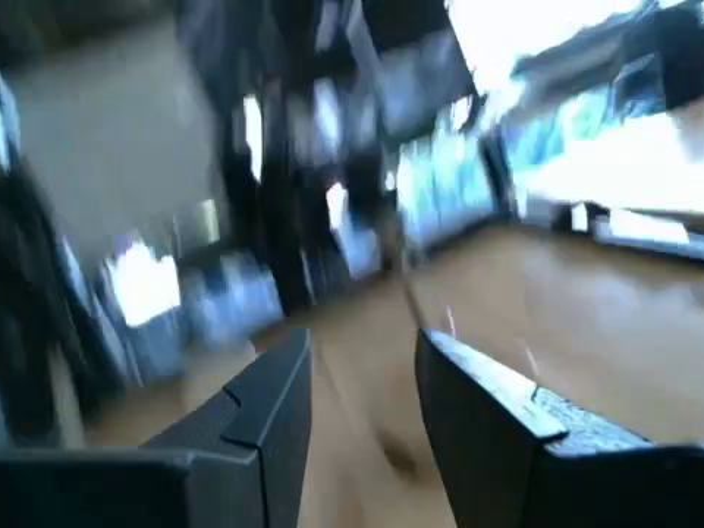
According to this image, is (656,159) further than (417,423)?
Yes

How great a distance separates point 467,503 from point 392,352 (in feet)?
1.660

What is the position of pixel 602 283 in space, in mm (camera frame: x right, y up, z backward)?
(267, -21, -528)

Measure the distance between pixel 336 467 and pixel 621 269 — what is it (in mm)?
373

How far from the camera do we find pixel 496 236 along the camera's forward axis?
816 mm

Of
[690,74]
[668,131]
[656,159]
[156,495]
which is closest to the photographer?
[156,495]

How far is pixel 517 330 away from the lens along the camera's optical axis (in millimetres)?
509

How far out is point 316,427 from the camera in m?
0.496

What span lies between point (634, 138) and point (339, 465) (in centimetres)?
102.0

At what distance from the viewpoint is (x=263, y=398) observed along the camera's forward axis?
7.0cm

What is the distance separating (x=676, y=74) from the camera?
1.219m

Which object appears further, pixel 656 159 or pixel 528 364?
pixel 656 159

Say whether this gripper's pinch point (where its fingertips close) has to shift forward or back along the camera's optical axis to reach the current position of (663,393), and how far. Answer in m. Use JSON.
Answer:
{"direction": "forward", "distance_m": 0.240}

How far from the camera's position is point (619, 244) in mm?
593

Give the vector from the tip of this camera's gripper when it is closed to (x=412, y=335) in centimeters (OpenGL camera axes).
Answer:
(7.2, -7.0, -49.4)

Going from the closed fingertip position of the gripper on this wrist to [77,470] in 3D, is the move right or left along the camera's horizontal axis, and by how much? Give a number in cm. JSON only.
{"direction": "left", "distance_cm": 2.4}

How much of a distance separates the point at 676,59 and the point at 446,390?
4.816 feet

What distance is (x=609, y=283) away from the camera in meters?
0.520

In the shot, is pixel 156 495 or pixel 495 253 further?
pixel 495 253

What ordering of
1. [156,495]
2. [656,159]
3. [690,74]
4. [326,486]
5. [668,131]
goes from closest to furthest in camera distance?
[156,495] < [326,486] < [656,159] < [668,131] < [690,74]

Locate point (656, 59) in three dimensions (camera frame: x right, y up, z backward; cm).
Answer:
(76.0, 51.3, -123.9)

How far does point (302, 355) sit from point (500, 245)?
724mm

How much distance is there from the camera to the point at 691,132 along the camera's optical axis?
0.950 m

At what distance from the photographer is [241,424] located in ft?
0.205

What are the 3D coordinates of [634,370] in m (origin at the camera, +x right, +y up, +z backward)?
(0.220, -0.083, -0.385)

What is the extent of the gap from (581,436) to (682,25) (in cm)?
150.5

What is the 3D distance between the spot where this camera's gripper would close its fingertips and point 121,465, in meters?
0.079
